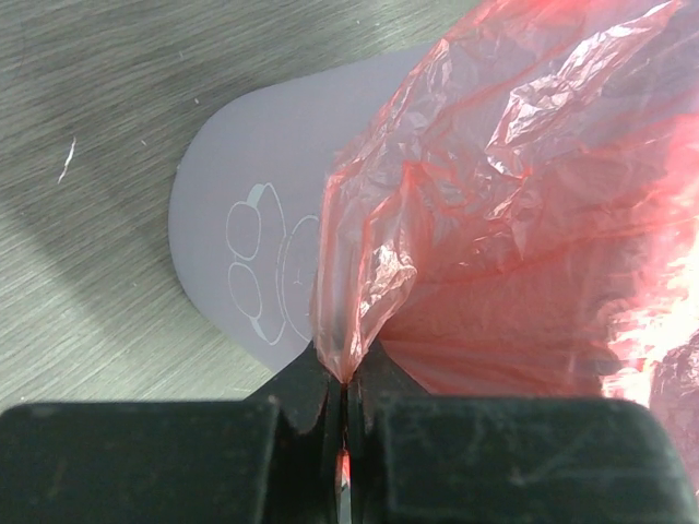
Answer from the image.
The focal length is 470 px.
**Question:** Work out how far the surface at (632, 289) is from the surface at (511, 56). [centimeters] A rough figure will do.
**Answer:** roughly 7 centimeters

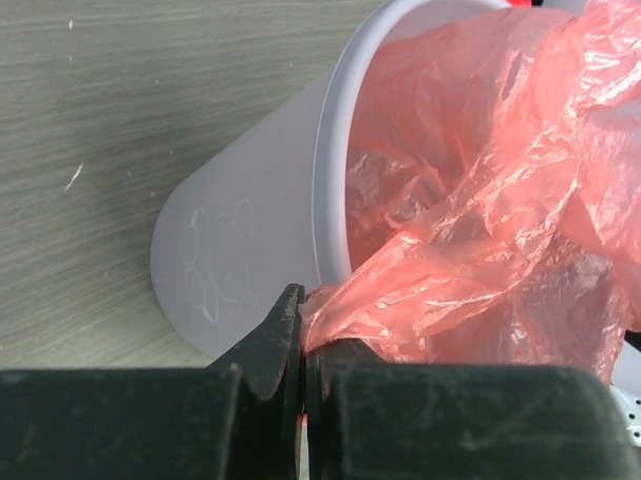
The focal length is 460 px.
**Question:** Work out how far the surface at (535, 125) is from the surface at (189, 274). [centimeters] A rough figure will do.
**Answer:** roughly 23 centimeters

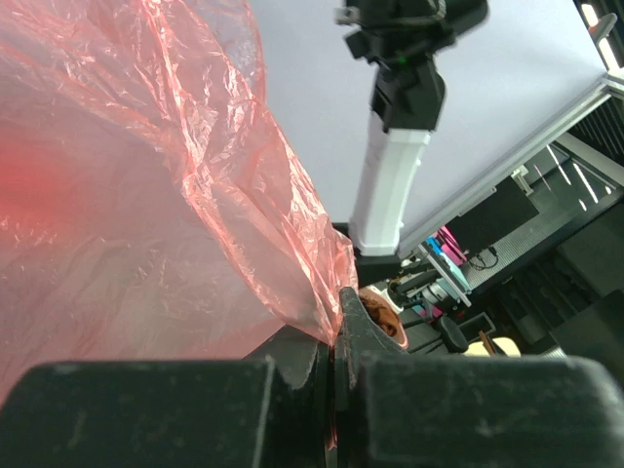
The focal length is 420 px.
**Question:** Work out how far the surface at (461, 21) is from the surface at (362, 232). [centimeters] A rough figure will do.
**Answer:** roughly 26 centimeters

